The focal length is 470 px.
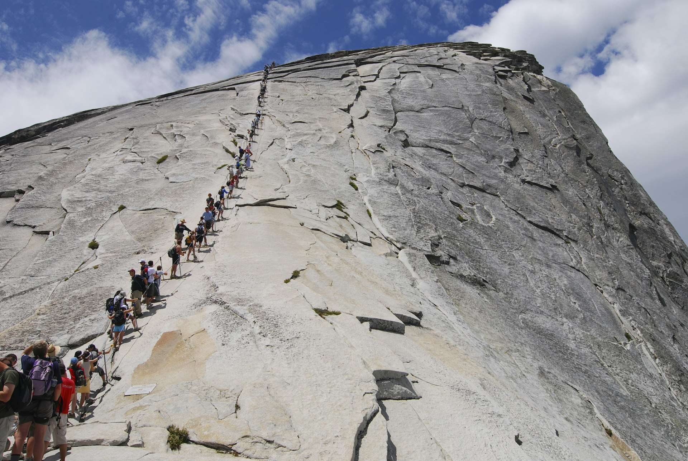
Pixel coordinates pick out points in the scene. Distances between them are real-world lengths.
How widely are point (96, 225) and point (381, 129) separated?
22.1 metres

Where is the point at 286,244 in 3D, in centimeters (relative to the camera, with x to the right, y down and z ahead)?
(-227, 57, 1864)

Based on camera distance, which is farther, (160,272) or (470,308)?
(470,308)

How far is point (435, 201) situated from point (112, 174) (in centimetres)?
1935

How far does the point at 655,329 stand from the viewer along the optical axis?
26.1 m

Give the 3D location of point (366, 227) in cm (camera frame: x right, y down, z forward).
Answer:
(110, -13, 2347)

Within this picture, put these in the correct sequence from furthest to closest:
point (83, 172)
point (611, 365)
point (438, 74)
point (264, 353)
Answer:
point (438, 74), point (83, 172), point (611, 365), point (264, 353)

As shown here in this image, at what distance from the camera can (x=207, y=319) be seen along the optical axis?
1298cm

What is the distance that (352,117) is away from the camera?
39.2m

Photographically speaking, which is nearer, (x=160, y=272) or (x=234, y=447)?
(x=234, y=447)

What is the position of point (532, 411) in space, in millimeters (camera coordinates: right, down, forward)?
(5427, 5205, 13555)

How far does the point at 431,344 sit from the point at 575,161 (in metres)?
30.3

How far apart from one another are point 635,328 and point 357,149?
65.3 ft

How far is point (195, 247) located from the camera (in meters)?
18.6

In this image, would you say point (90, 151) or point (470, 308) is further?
point (90, 151)

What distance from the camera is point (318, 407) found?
9.72 meters

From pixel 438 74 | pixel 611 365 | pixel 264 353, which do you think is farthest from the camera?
pixel 438 74

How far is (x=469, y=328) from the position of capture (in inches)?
701

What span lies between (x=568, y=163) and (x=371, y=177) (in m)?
19.3

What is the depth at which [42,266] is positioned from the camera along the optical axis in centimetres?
1955

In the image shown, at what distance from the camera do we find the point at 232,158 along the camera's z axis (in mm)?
30203

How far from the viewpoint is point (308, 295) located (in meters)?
14.5

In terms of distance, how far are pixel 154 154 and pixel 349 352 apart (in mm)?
24355
